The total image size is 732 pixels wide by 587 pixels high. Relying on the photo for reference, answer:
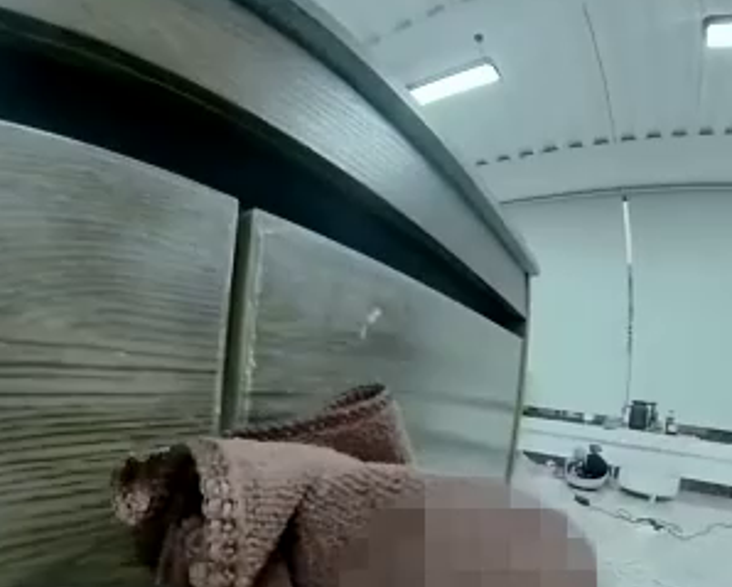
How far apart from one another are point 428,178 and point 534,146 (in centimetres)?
407.7

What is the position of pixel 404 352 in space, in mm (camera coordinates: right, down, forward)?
(21, 31, 201)

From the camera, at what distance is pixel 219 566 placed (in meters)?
0.057

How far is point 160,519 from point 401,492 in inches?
2.52

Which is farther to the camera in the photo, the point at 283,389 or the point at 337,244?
the point at 337,244

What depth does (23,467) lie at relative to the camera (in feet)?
0.180

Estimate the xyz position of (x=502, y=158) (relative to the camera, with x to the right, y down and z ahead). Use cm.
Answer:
(142.4, -142.2, 398.8)

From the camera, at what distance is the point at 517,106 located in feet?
10.388

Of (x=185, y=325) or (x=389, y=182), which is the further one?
(x=389, y=182)

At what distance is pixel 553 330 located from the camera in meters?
3.518

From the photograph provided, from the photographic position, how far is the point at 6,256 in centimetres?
6.1

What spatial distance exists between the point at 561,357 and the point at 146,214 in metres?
3.867

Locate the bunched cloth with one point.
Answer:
(281, 561)

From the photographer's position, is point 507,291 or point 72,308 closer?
point 72,308

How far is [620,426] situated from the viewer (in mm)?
2876

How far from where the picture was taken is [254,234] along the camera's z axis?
0.123 m

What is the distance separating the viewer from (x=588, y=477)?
91.64 inches

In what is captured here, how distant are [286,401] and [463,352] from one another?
0.567 ft
